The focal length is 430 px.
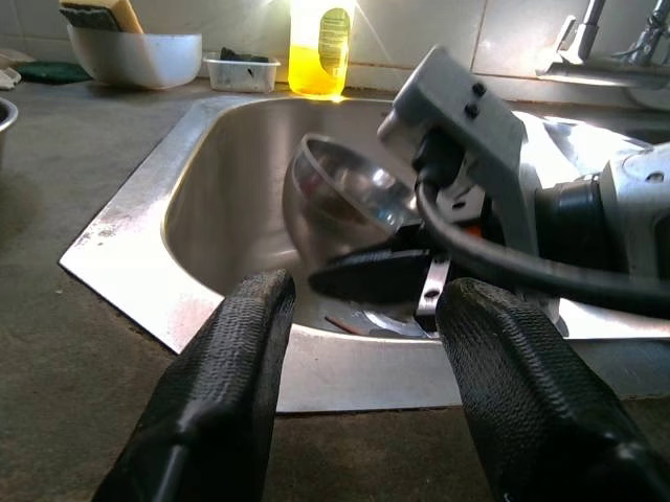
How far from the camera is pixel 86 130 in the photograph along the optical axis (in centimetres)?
30.7

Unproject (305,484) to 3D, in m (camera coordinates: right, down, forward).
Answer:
(-0.007, 0.049, 0.087)

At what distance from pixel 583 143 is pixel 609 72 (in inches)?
3.61

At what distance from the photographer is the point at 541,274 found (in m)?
0.111

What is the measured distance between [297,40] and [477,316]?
0.488 metres

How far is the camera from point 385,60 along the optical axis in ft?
1.869

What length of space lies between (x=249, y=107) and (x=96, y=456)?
16.13 inches

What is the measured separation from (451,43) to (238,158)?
0.348 m

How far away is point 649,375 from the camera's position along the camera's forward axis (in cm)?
12.5

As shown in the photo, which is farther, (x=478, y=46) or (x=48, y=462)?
(x=478, y=46)

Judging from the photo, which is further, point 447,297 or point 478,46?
point 478,46

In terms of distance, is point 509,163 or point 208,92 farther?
point 208,92

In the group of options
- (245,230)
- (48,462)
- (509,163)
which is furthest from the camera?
(245,230)

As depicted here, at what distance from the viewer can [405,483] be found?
8.9 centimetres

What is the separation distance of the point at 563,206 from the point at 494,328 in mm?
102

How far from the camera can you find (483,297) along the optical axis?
0.286 ft

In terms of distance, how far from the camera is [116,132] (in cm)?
30.7

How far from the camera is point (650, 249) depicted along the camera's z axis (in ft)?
0.440

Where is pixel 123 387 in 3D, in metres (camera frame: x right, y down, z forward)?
(-0.053, 0.034, 0.104)

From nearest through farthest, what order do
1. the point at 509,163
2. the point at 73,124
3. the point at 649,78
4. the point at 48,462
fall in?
the point at 48,462 → the point at 509,163 → the point at 73,124 → the point at 649,78

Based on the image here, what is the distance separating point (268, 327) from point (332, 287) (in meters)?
0.123

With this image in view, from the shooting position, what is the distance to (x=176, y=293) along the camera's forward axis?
0.459ft

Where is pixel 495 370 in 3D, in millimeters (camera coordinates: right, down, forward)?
(27, 21, 74)
